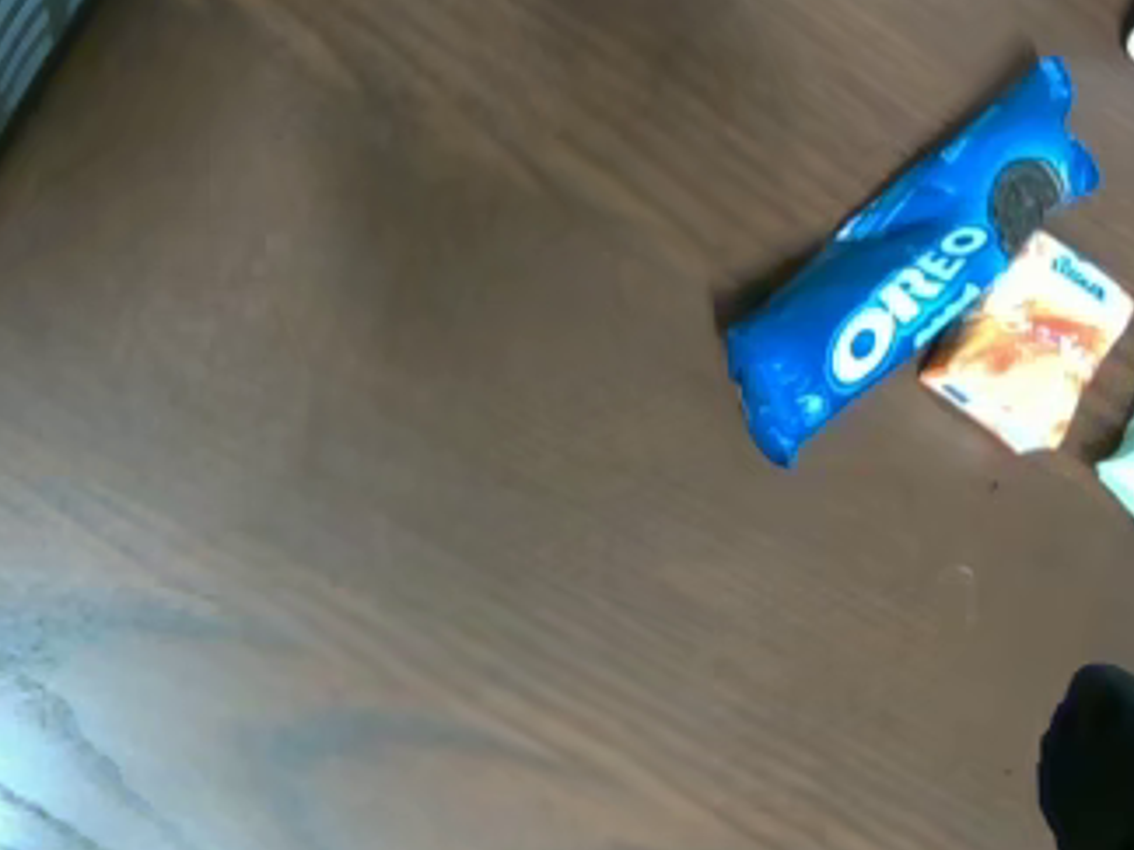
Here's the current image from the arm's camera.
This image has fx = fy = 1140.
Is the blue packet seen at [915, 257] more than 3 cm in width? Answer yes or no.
yes
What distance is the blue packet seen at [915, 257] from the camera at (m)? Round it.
0.41 m
